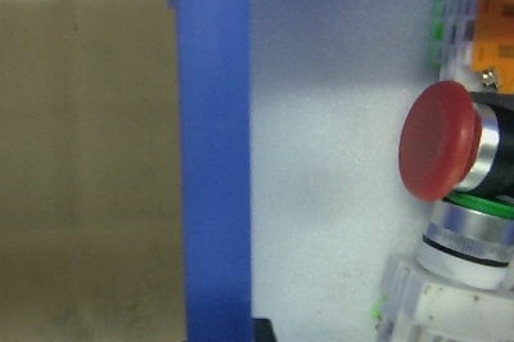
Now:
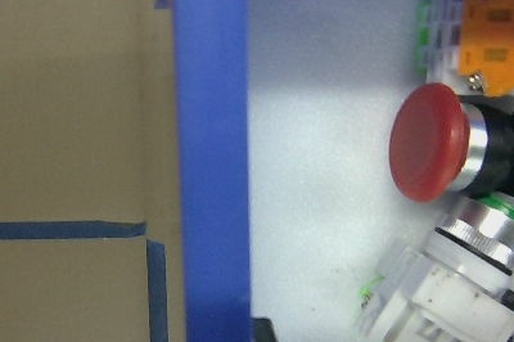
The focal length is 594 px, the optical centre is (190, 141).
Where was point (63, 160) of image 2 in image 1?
out of view
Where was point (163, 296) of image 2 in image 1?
out of view
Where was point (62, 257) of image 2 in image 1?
out of view
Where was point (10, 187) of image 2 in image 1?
out of view
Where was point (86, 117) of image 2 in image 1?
out of view
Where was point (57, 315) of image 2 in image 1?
out of view
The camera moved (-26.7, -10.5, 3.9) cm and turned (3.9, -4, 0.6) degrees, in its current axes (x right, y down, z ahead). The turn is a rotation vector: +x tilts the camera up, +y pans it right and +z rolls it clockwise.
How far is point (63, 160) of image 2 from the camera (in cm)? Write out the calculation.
In image 1: out of view, so can't triangulate
Depth by eye ≈ 31.6 cm
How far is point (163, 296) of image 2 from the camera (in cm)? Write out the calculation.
In image 1: out of view, so can't triangulate
Depth by eye ≈ 32.7 cm
